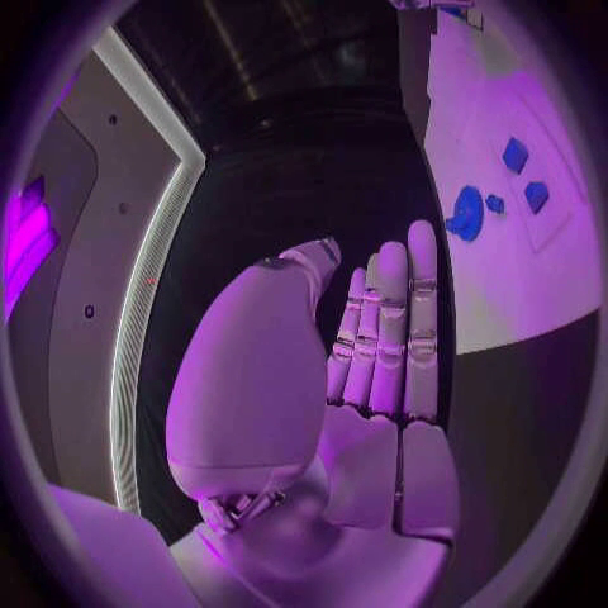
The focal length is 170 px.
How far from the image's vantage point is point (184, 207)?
3.907 feet

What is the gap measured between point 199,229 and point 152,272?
0.507 metres

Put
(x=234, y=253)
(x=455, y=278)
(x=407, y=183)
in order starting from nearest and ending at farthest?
(x=455, y=278)
(x=407, y=183)
(x=234, y=253)

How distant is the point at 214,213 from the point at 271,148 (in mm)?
519

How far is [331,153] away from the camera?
2.604ft

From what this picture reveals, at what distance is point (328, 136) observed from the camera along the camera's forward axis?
0.833m

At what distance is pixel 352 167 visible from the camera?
732 mm

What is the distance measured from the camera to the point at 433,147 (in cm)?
24.3

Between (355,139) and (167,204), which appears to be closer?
(355,139)

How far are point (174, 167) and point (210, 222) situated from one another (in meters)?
0.774

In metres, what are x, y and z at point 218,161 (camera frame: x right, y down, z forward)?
(-0.760, -0.990, 1.184)

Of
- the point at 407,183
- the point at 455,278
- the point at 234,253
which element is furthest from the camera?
the point at 234,253

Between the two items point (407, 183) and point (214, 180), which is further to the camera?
point (214, 180)

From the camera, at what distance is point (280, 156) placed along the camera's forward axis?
91.5cm

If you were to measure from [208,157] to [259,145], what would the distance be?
682 mm

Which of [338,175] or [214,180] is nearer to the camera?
[338,175]

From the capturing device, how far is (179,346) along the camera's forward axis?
2.832ft

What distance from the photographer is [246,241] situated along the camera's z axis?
33.05 inches

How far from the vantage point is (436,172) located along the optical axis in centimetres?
25.6

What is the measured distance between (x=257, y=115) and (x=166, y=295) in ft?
4.127

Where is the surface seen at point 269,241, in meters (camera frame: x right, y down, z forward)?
(-0.176, -0.240, 0.789)

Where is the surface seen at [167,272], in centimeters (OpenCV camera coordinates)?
(-106.3, -19.2, 106.4)

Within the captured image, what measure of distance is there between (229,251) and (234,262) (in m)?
0.081
